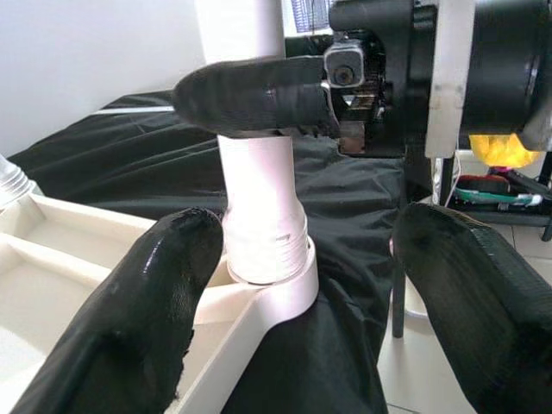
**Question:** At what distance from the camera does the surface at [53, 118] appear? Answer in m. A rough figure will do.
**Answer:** 0.61

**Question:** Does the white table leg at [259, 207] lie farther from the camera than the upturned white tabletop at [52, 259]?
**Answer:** no

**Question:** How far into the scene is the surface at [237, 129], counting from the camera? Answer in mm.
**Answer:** 140

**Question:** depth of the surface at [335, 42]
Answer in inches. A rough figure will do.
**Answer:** 4

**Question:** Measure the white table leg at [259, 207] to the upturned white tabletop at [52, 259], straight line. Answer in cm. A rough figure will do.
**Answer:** 18

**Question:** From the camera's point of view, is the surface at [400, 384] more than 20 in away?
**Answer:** yes

